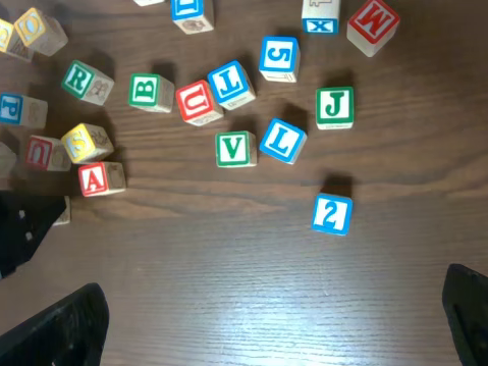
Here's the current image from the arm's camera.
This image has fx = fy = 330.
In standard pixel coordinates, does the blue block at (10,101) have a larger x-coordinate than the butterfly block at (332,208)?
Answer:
no
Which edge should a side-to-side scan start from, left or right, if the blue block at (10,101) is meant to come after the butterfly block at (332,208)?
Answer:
right
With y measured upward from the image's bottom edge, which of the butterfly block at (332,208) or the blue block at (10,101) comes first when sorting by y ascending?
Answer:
the butterfly block
